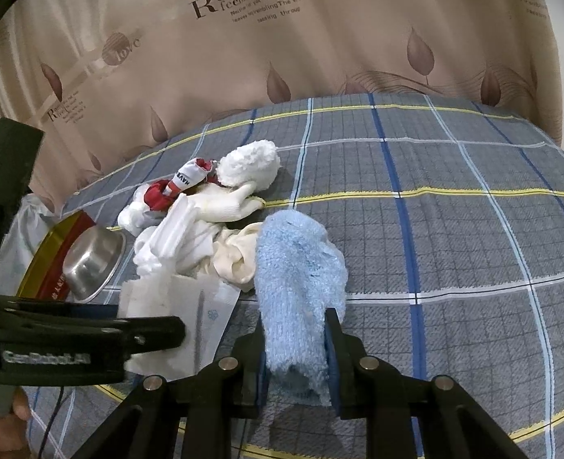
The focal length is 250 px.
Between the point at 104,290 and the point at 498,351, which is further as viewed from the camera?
the point at 104,290

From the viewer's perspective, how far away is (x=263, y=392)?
2.68 inches

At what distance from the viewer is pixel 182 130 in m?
0.497

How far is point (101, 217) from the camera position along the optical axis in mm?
395

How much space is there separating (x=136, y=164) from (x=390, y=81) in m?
0.566

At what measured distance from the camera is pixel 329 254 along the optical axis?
0.436 feet

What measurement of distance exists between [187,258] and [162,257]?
0.022 m

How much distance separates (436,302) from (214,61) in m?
0.494

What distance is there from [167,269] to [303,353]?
118mm

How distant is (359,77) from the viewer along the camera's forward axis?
378 mm

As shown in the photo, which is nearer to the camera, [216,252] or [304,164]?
[216,252]

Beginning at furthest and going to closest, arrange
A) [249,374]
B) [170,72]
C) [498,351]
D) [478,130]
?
[170,72], [478,130], [498,351], [249,374]

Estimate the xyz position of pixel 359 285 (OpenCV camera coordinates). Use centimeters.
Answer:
(5.5, 4.0, 17.0)

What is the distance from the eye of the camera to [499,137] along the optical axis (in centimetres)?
24.9

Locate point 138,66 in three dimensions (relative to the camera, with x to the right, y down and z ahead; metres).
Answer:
(-0.302, -0.345, 0.378)

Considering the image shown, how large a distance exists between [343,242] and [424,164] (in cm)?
14.4

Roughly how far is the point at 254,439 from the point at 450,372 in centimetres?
12.8

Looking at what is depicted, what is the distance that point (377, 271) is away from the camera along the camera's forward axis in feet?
0.569

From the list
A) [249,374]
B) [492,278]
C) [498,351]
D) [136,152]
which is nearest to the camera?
[249,374]

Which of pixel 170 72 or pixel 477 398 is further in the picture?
pixel 170 72

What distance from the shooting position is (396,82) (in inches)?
14.44

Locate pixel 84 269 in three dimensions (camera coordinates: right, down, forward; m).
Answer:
(-0.256, 0.045, 0.248)

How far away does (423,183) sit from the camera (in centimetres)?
22.3
